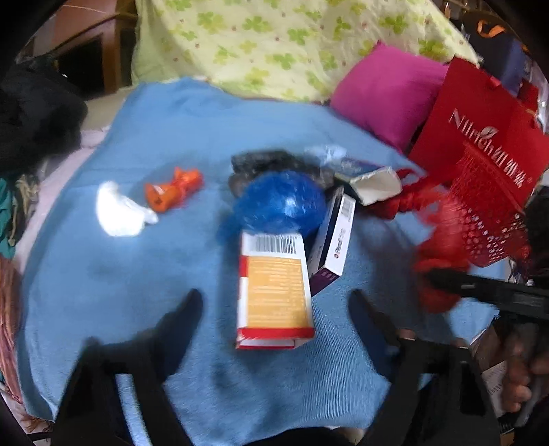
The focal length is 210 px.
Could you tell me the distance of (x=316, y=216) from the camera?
0.16 metres

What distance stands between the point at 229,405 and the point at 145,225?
19.9 cm

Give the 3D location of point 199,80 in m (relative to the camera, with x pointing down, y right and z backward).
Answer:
(-0.480, -0.230, -0.490)

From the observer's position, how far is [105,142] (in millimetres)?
335

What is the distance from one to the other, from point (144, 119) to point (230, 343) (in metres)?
0.54

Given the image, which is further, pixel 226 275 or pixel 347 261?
pixel 347 261

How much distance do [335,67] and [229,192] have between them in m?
0.86

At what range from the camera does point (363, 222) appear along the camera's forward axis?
9.79 inches

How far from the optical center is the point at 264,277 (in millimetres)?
135

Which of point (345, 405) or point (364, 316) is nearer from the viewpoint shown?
point (364, 316)

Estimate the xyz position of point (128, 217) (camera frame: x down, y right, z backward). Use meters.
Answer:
(-0.019, -0.154, -0.183)

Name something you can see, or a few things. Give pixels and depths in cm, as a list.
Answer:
- blanket (137,274): 16.9 cm
- box (275,288): 13.1 cm

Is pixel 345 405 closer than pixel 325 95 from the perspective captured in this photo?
Yes

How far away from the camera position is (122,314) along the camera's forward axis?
0.468ft

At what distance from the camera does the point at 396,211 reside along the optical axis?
0.24 m

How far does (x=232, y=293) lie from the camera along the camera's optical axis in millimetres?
174

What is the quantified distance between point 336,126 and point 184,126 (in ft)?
1.24

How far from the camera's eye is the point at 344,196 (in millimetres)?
195
